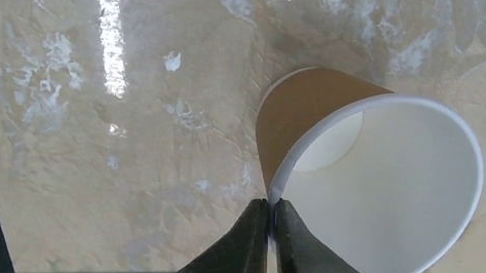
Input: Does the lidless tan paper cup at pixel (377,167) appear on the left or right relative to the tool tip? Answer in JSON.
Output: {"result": "right"}
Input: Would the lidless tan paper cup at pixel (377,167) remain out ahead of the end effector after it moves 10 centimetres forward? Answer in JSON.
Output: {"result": false}
